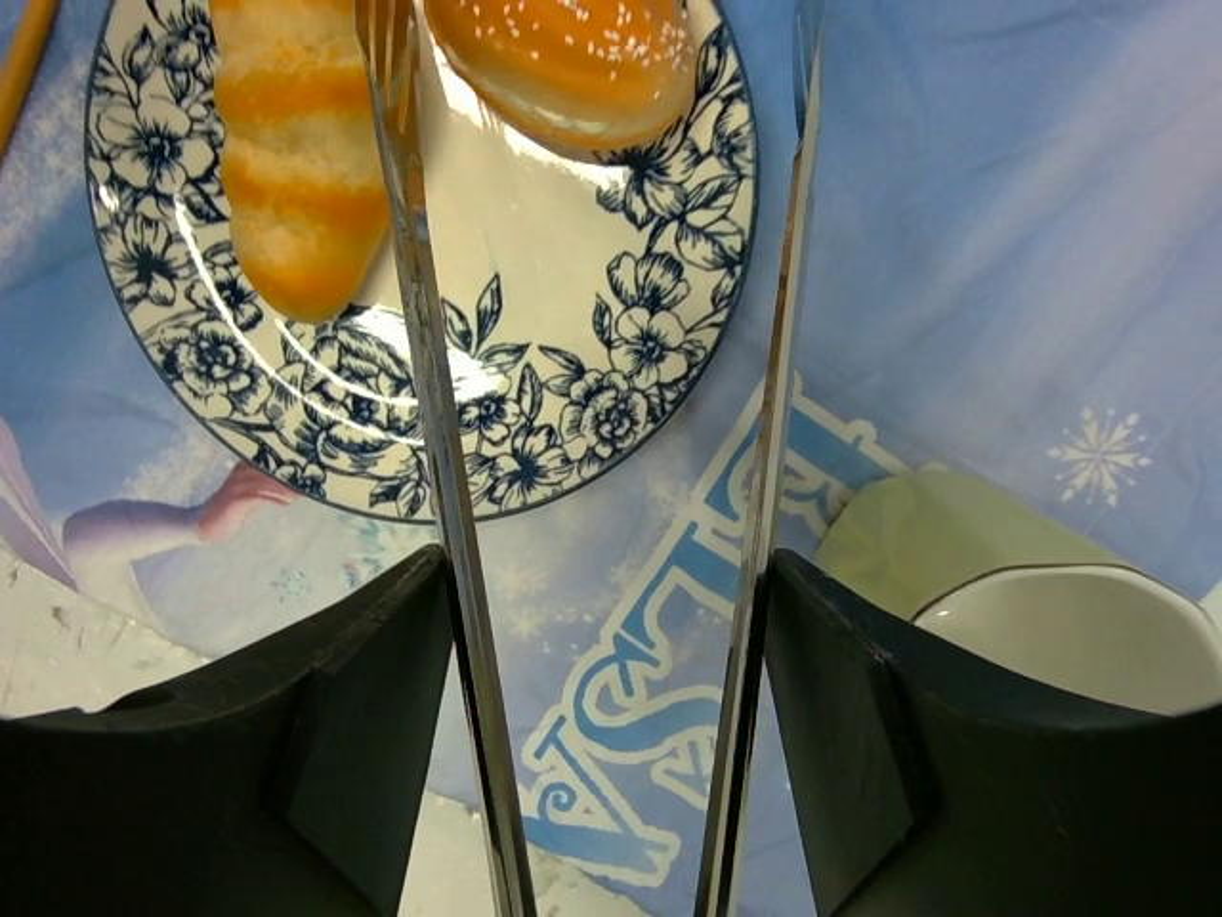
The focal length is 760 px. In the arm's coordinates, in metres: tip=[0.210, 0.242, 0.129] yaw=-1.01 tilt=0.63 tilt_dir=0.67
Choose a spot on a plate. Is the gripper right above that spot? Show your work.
Plate: at (573, 411)
Spot straight below the gripper: (635, 448)
Error right in the picture ~ -0.021 m
Error up in the picture ~ 0.011 m
Picture right, in the arm's axes = (cos(yaw), sin(yaw)) = (cos(-1.01), sin(-1.01)) = (0.532, -0.847)
Picture up, in the arm's axes = (-sin(yaw), cos(yaw)) = (0.847, 0.532)
Move = error right * picture right + error up * picture up = -0.021 * (0.532, -0.847) + 0.011 * (0.847, 0.532) = (-0.002, 0.024) m
New position = tip + move = (0.210, 0.242) + (-0.002, 0.024) = (0.208, 0.266) m
Distance to move = sqrt((-0.002)**2 + 0.024**2) = 0.024 m
Lined up (within 0.02 m)? 0.024 >= 0.02, so no
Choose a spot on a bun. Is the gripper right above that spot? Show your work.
Bun: at (564, 58)
Spot straight below the gripper: (635, 448)
Error right in the picture ~ -0.015 m
Error up in the picture ~ 0.111 m
Picture right, in the arm's axes = (cos(yaw), sin(yaw)) = (cos(-1.01), sin(-1.01)) = (0.532, -0.847)
Picture up, in the arm's axes = (-sin(yaw), cos(yaw)) = (0.847, 0.532)
Move = error right * picture right + error up * picture up = -0.015 * (0.532, -0.847) + 0.111 * (0.847, 0.532) = (0.086, 0.072) m
New position = tip + move = (0.210, 0.242) + (0.086, 0.072) = (0.296, 0.314) m
Distance to move = sqrt(0.086**2 + 0.072**2) = 0.112 m
Lined up (within 0.02 m)? 0.112 >= 0.02, so no
